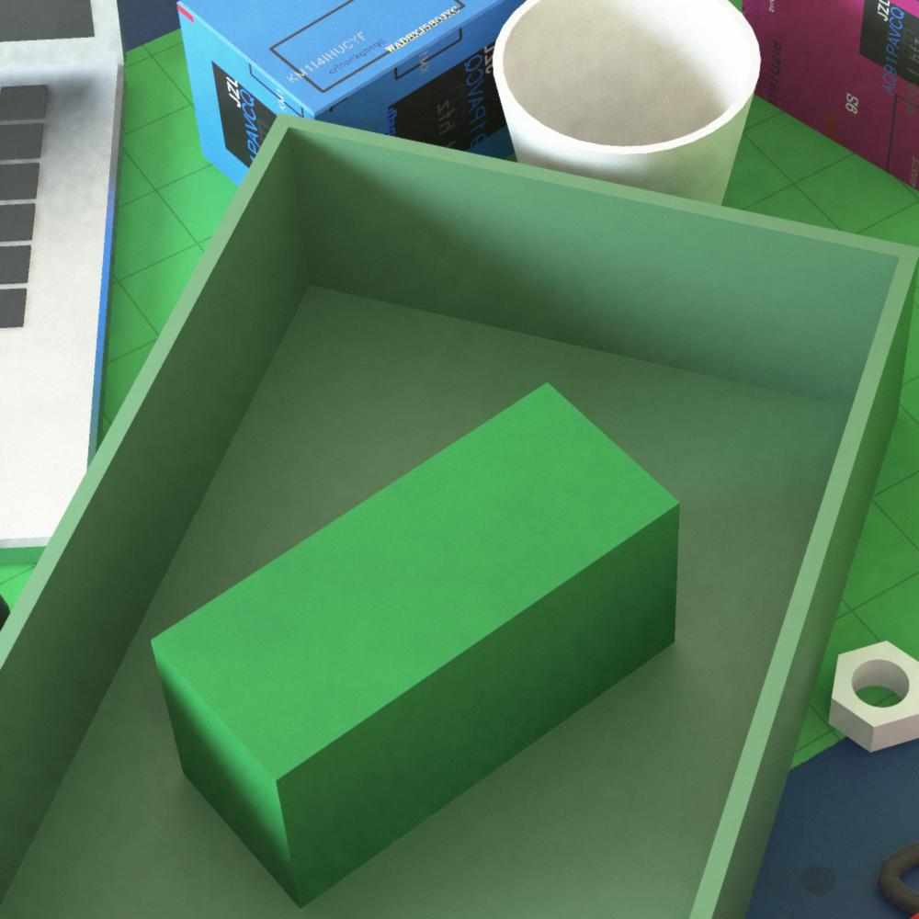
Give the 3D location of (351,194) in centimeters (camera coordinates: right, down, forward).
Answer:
(-3.4, -8.3, 80.9)

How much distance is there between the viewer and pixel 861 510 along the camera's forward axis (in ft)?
2.505

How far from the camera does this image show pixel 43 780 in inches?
28.47

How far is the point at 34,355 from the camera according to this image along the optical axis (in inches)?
32.50

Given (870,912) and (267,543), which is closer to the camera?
(870,912)

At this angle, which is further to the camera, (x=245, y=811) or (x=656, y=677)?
(x=656, y=677)

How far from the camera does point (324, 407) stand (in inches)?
32.22

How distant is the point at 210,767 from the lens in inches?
27.79

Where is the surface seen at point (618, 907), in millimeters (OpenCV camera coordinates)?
(43, 122, 705)

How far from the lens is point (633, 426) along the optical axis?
80.8 centimetres

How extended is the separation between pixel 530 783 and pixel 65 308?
0.753 ft

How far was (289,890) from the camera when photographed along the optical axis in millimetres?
708

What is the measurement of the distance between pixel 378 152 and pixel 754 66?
0.392 ft

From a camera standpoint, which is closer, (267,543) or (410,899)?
(410,899)

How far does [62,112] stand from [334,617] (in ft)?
0.925

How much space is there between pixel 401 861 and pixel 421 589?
81 millimetres

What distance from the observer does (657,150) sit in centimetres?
77.9
